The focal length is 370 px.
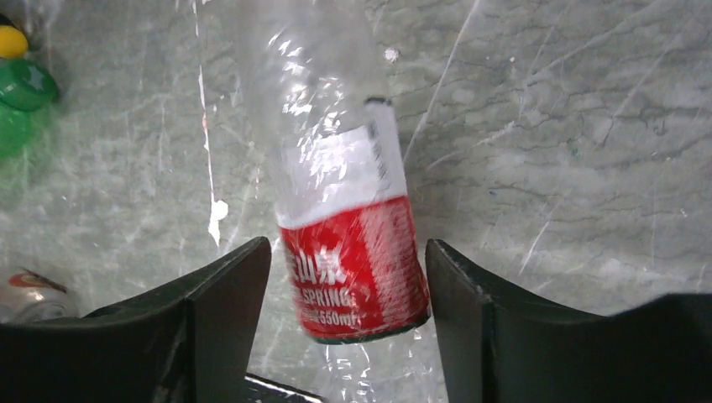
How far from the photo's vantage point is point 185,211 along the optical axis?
0.249 metres

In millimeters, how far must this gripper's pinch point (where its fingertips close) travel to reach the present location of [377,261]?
30

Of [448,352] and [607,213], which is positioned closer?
[448,352]

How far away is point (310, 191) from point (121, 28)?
198mm

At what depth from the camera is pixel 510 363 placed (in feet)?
0.214

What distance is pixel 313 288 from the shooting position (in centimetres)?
12.5

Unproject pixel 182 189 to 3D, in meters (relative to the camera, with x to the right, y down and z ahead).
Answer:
(-0.121, -0.007, 0.245)

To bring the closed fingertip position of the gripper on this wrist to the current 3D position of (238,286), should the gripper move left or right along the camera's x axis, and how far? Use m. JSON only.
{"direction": "left", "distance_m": 0.032}

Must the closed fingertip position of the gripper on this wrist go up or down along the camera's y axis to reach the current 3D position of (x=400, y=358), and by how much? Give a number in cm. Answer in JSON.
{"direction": "down", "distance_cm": 7.8}

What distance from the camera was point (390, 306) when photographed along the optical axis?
122 mm

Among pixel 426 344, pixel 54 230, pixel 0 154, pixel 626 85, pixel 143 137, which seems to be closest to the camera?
pixel 626 85

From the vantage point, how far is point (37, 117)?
0.267 m

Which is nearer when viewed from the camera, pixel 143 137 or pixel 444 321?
pixel 444 321

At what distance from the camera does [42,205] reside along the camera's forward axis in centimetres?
30.2

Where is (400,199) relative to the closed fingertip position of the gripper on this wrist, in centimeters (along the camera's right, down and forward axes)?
(1.9, -1.9, -2.2)

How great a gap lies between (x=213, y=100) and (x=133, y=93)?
65 millimetres

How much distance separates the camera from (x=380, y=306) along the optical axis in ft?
0.398

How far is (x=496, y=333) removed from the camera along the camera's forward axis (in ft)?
0.234

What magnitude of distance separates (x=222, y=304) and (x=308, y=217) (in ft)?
0.128

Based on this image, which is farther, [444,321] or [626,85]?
[626,85]

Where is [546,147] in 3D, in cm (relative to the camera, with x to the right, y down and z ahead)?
(8.4, -2.4, 16.5)

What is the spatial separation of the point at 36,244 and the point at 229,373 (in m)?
0.333

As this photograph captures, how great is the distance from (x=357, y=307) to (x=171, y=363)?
6.1cm

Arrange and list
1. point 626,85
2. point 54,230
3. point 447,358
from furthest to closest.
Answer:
point 54,230
point 626,85
point 447,358

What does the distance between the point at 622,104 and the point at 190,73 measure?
226mm

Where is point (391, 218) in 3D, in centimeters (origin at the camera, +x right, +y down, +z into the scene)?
(1.0, 0.6, 12.3)

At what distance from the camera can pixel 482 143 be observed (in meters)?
0.174
